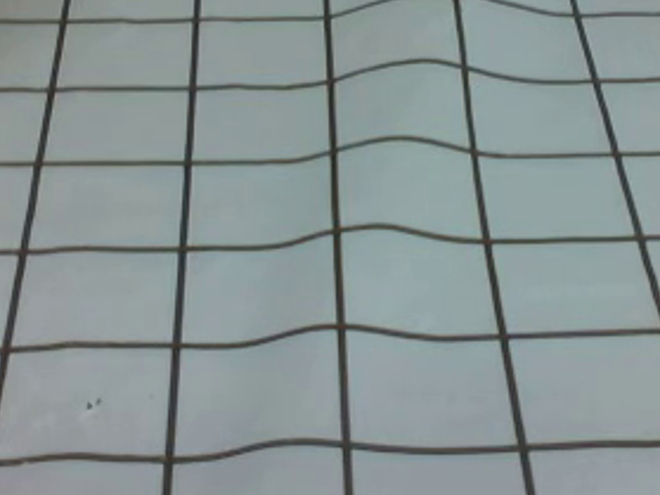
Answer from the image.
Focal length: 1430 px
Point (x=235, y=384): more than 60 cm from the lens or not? Nope.
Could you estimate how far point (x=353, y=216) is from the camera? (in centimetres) 47.8 cm.
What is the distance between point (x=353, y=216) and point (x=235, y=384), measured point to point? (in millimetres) 80 mm.
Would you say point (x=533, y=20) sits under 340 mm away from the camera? Nope.
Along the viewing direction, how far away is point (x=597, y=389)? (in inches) 16.9 in.
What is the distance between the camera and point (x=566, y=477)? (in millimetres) 408 mm.
